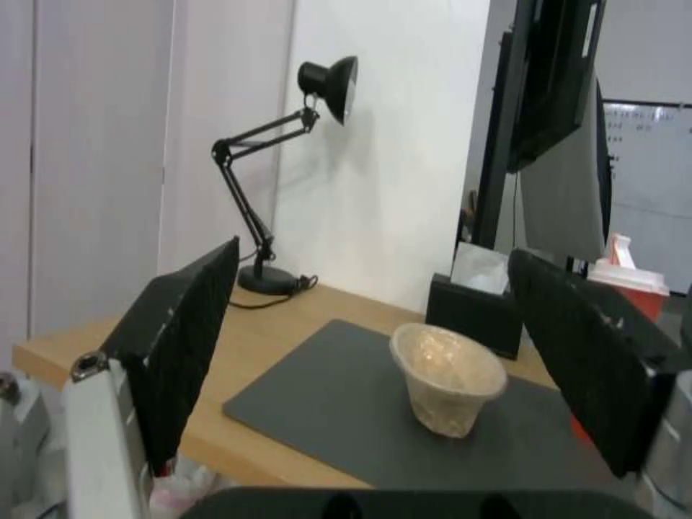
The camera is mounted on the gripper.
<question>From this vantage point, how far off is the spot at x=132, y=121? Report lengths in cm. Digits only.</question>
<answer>102.7</answer>
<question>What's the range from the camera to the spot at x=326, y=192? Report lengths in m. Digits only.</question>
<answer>1.032</answer>
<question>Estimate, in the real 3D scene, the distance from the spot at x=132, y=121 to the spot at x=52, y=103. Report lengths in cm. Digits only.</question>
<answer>23.1</answer>
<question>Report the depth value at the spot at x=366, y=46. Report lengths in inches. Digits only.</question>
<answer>38.2</answer>
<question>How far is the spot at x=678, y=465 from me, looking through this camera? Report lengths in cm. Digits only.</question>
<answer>7.2</answer>
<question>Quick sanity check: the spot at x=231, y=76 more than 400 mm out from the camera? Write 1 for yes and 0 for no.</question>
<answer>1</answer>
